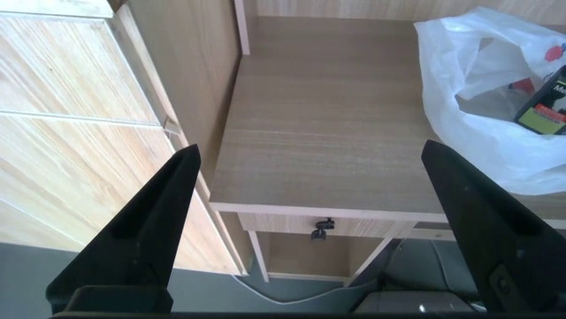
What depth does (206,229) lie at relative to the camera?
2.028 ft

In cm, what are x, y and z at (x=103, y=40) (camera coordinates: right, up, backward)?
(-15.0, 10.6, -24.4)

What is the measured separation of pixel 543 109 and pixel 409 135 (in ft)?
0.652

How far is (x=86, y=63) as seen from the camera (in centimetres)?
26.8

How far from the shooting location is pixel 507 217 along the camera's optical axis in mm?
86

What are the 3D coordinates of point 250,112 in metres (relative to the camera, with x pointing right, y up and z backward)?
(-0.052, 0.091, -0.494)

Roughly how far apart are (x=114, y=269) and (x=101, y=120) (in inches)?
12.76

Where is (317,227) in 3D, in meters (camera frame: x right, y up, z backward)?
(0.055, -0.092, -0.443)

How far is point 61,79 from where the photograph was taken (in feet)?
0.951

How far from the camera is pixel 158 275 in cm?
9.2

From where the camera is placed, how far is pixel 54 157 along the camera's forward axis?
0.431m

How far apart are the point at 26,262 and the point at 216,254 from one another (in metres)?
0.861

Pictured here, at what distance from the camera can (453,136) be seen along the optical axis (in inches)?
14.86

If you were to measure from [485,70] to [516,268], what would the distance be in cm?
53.3

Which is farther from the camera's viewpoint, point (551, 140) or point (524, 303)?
point (551, 140)

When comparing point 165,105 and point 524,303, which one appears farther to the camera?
point 165,105

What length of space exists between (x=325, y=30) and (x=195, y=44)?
35.2cm

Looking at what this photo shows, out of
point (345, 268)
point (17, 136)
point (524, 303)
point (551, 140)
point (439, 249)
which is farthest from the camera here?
point (439, 249)

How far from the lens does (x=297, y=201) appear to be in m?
0.403

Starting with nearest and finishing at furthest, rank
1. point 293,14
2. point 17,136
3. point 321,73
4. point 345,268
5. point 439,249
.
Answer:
1. point 17,136
2. point 321,73
3. point 293,14
4. point 345,268
5. point 439,249

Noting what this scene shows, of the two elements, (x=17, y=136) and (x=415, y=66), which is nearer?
(x=17, y=136)

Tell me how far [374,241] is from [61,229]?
809 mm

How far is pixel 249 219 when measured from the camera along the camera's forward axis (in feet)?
1.610
